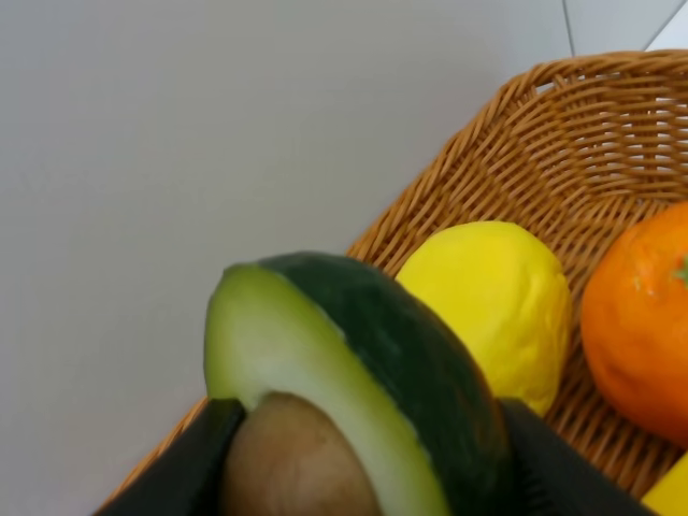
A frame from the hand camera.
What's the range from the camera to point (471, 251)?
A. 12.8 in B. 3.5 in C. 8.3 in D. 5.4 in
C
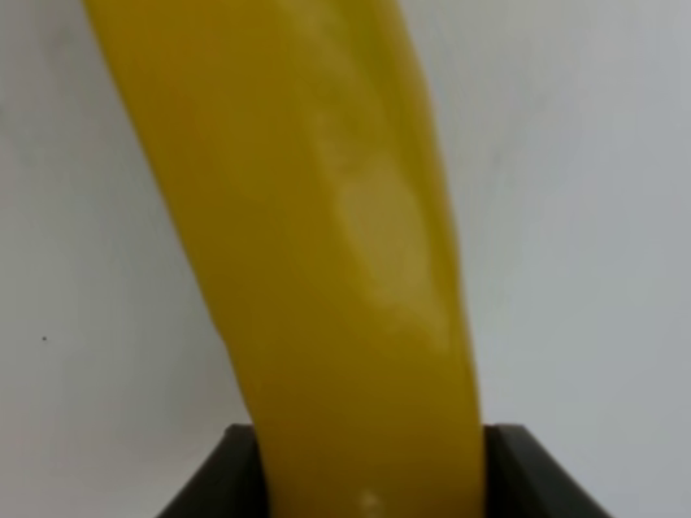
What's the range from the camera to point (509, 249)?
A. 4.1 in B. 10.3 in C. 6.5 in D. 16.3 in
C
